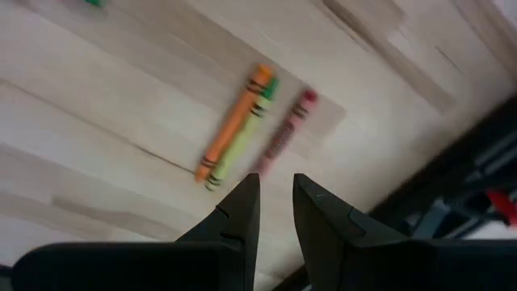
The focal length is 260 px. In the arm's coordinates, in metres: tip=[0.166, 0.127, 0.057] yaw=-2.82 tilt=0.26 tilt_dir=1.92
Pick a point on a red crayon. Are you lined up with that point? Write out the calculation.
Red crayon: pixel (302, 108)
Where the gripper would land: (275, 110)
Error right in the image ≈ 0.017 m
Error up in the image ≈ 0.002 m
Image right, in the arm's axes = (cos(yaw), sin(yaw)) = (cos(-2.82), sin(-2.82)) = (-0.949, -0.316)
Image up, in the arm's axes = (-sin(yaw), cos(yaw)) = (0.316, -0.949)
Move = error right * image right + error up * image up = 0.017 * (-0.949, -0.316) + 0.002 * (0.316, -0.949) = (-0.016, -0.007) m
Target = tip + move = (0.166, 0.127) + (-0.016, -0.007) = (0.150, 0.120) m
Distance to move = sqrt((-0.016)^2 + (-0.007)^2) = 0.017 m
Lined up (within 0.02 m)? 0.017 < 0.02, so yes
